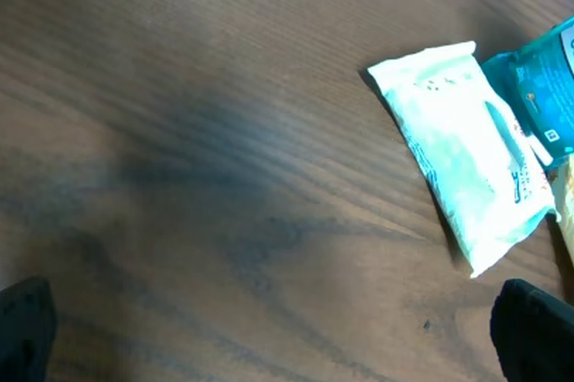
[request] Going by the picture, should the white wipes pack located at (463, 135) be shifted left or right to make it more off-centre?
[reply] right
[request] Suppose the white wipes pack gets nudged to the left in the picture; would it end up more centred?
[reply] yes
